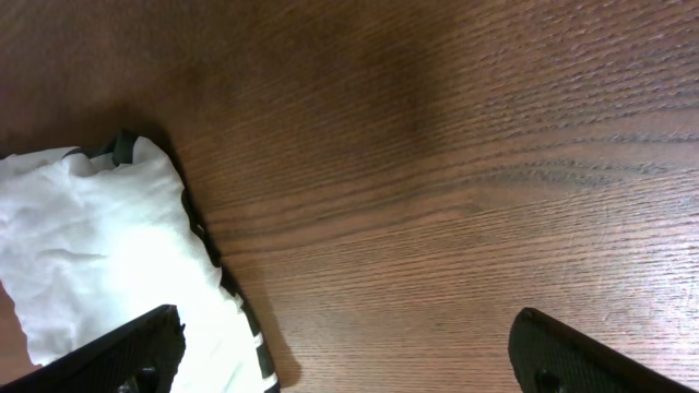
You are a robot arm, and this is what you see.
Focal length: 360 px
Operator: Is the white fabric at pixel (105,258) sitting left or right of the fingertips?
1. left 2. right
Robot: 1
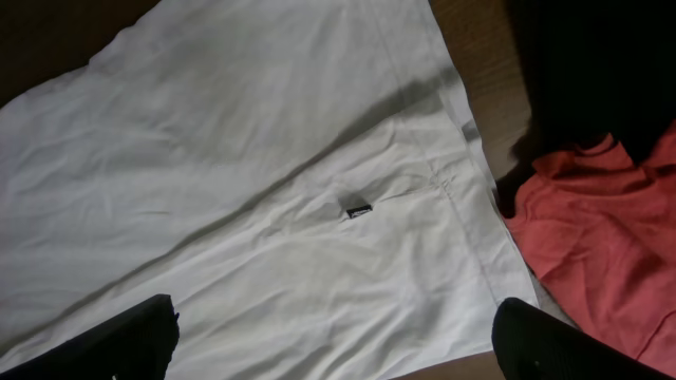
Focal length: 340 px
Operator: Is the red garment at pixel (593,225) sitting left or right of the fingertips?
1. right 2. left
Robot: 1
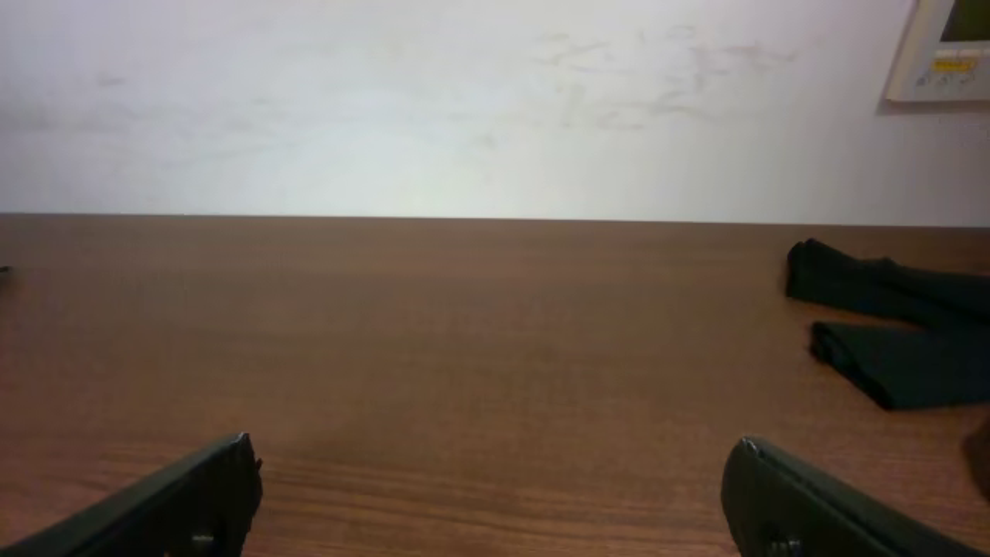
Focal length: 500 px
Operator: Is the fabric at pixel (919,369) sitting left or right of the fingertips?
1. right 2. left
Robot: 1
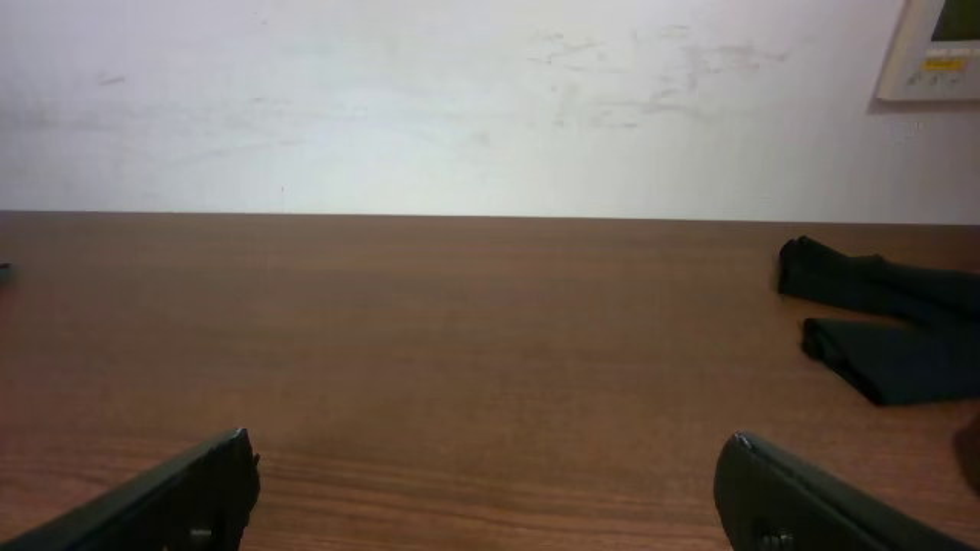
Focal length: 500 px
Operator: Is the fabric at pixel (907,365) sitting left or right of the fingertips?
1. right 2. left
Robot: 1
